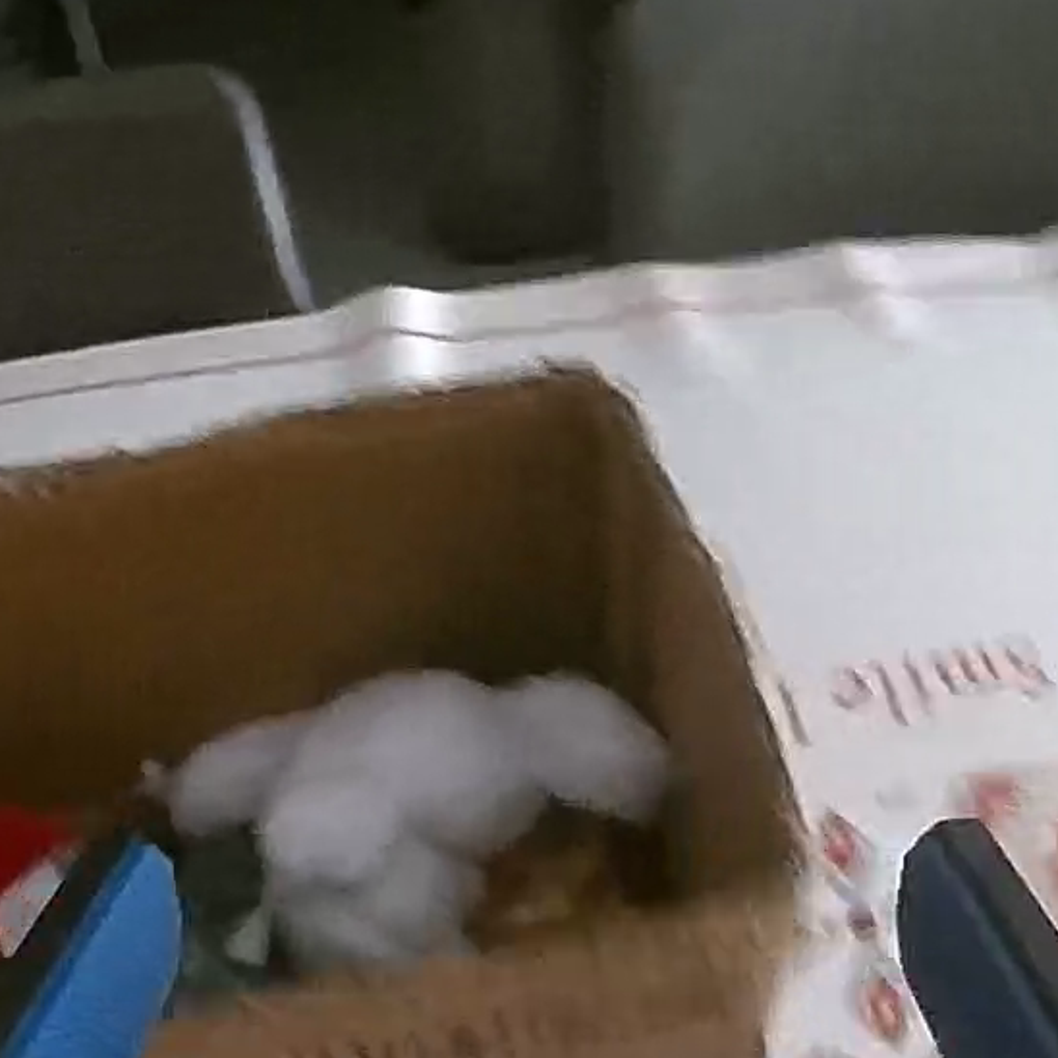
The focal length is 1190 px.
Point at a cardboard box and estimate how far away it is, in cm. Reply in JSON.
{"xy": [37, 630], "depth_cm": 30.4}
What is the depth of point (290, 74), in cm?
233.5
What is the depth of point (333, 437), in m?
0.282
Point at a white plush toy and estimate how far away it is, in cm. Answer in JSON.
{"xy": [381, 804], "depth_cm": 27.8}
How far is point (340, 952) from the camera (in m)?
0.267
